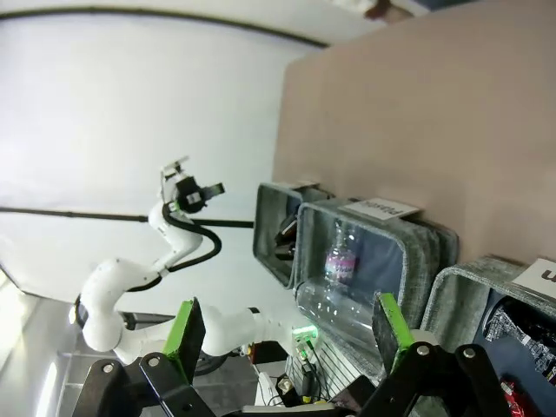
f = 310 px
1. Is the spot at pixel (253, 104) more in the foreground than the spot at pixel (340, 334)?
a) No
b) Yes
a) No
2. Find the depth of the spot at pixel (223, 214).
a) 88.7 cm
b) 152.1 cm
b) 152.1 cm
3. How far does the camera sit from the spot at pixel (488, 220)?
a) 33.6 cm
b) 15.7 cm
a) 33.6 cm
4. At what distance from the camera does the spot at pixel (416, 106) appear?
a) 45.5 cm
b) 96.3 cm
c) 21.5 cm
d) 10.2 cm
a) 45.5 cm
5. Which is closer to the camera if you compare the spot at pixel (347, 167) and the spot at pixel (460, 80)?
a) the spot at pixel (460, 80)
b) the spot at pixel (347, 167)
a) the spot at pixel (460, 80)
